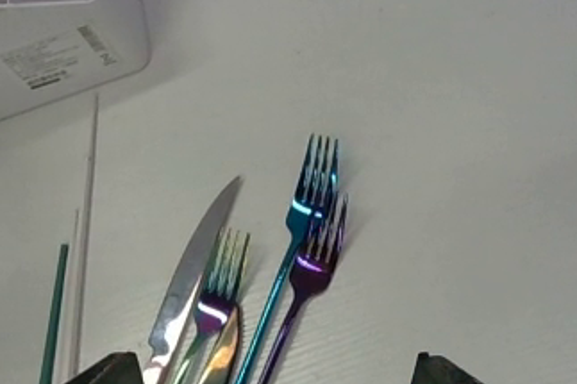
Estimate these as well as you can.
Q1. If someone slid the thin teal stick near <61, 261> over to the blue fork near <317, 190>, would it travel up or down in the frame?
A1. up

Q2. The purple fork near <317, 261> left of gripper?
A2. no

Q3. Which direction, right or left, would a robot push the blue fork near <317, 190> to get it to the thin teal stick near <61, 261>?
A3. left

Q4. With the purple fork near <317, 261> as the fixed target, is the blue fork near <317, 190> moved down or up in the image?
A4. down

